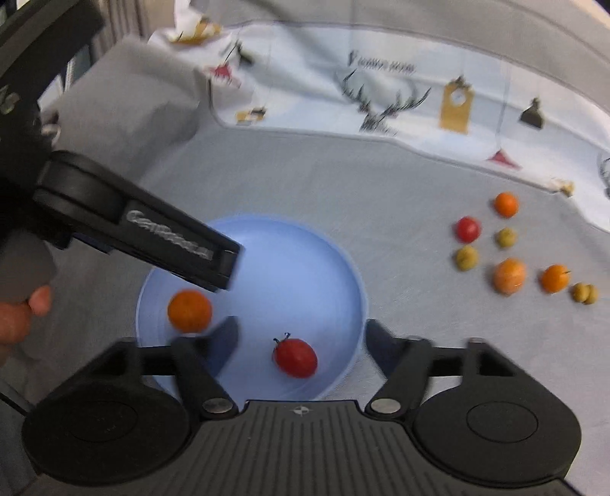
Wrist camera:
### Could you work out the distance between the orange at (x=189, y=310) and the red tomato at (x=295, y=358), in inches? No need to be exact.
My estimate is 4 in.

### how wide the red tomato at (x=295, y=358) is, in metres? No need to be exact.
roughly 0.03 m

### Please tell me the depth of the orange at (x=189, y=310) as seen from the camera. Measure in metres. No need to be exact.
Estimated at 0.21 m.

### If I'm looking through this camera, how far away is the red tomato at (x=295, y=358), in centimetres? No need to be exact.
Its depth is about 19 cm.

